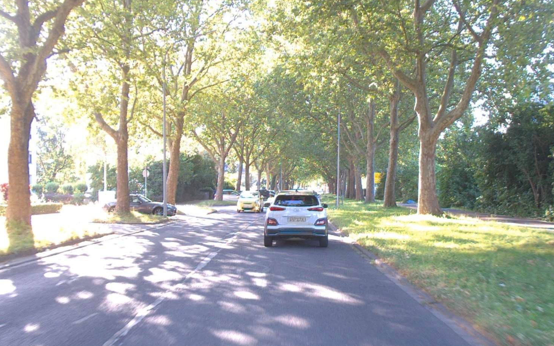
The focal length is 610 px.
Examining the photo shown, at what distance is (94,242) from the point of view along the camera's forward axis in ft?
57.5

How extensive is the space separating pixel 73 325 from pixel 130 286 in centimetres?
276

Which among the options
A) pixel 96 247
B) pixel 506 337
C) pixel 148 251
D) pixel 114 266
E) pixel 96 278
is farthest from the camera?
pixel 96 247

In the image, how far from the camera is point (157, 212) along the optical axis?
3231 centimetres

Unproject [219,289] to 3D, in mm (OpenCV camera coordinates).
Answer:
(-892, 1740, 9483)

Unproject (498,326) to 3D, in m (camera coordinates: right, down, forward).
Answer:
(2.35, 1.55, 6.30)

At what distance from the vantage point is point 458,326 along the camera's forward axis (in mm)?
6879

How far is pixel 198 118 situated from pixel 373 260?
35.8m

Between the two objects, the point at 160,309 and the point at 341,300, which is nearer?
the point at 160,309

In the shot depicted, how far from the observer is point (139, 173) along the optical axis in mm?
63701

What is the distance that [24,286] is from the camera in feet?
31.4

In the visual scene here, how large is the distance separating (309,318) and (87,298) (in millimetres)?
3410

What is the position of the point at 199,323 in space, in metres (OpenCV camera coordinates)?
(-0.90, 1.65, 6.98)

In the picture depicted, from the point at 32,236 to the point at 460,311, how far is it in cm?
1305

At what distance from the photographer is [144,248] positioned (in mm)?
16126

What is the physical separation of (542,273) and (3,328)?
746 centimetres

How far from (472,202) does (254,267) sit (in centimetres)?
3465

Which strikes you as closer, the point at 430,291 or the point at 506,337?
the point at 506,337

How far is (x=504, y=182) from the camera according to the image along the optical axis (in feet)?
110

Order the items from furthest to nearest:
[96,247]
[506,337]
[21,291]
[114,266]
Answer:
[96,247] > [114,266] > [21,291] > [506,337]

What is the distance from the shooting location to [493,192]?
121ft

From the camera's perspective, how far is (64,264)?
40.7 ft

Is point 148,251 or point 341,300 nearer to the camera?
point 341,300
